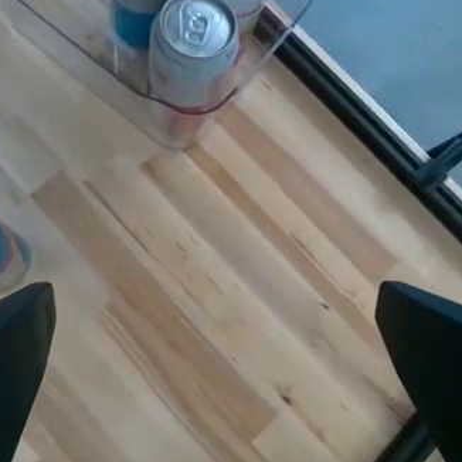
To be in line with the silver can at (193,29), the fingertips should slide 0.1cm left.
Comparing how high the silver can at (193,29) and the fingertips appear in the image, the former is higher.
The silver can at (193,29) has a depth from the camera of 31.9cm.
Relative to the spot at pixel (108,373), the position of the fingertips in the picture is higher.
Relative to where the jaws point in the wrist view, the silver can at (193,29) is 6.9cm up.
